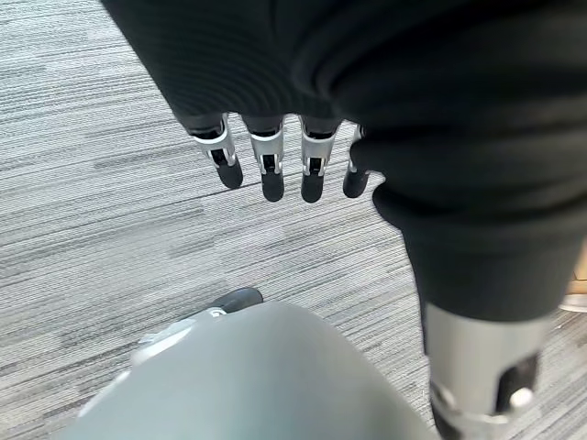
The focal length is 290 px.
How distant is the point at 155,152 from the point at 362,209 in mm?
440

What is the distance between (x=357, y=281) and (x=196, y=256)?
0.33 metres

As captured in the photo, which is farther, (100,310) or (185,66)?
(100,310)

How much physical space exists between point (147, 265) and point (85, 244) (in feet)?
0.35

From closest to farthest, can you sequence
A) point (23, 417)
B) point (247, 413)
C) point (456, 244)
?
point (456, 244) < point (247, 413) < point (23, 417)

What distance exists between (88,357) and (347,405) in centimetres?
53.7

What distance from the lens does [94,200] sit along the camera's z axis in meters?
0.52

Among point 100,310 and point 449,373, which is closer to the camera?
point 449,373

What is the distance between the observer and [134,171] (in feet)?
1.77

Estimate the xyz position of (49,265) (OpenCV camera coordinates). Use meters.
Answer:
(-0.426, 0.046, 0.489)

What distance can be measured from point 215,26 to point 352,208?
0.59 metres

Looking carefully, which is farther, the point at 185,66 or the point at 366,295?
the point at 366,295

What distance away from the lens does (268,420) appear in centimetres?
12.4

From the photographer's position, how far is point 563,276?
0.05 meters

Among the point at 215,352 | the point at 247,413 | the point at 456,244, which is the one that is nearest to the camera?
the point at 456,244

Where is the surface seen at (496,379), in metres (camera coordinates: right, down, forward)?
(0.044, 0.031, 0.064)

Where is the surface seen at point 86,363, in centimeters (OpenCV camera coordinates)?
(-35.8, 21.2, 48.5)

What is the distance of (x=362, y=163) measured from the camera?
0.06m

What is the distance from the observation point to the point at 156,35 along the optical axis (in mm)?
61

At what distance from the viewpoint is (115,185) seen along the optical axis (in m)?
0.53

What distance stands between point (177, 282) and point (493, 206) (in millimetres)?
555

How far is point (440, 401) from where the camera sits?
0.242 ft

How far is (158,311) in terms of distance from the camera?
51.9 cm
